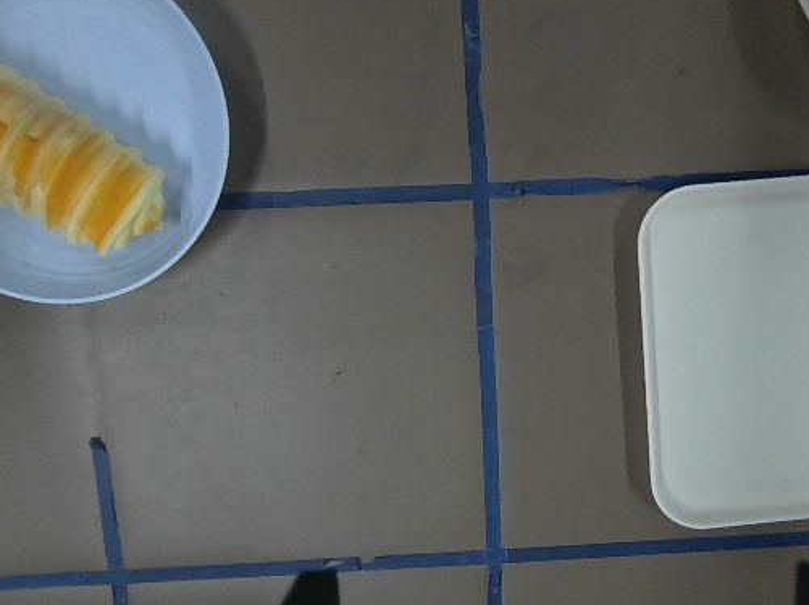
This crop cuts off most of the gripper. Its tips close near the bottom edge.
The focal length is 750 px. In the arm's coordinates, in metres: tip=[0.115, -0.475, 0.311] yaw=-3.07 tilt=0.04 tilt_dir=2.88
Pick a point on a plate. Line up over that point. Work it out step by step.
Plate: pixel (81, 25)
Spot straight below the gripper: (511, 351)
Offset right in the picture: about -0.245 m
Offset up in the picture: about 0.199 m
Picture right, in the arm's axes = (cos(yaw), sin(yaw)) = (cos(-3.07), sin(-3.07)) = (-0.997, -0.072)
Picture up, in the arm's axes = (-sin(yaw), cos(yaw)) = (0.072, -0.997)
Move = offset right * picture right + offset up * picture up = -0.245 * (-0.997, -0.072) + 0.199 * (0.072, -0.997) = (0.259, -0.181) m
Target = tip + move = (0.115, -0.475) + (0.259, -0.181) = (0.374, -0.656) m
Length of the move = sqrt(0.259^2 + (-0.181)^2) = 0.316 m
Lined up before moving (within 0.02 m)? 0.316 >= 0.02, so no
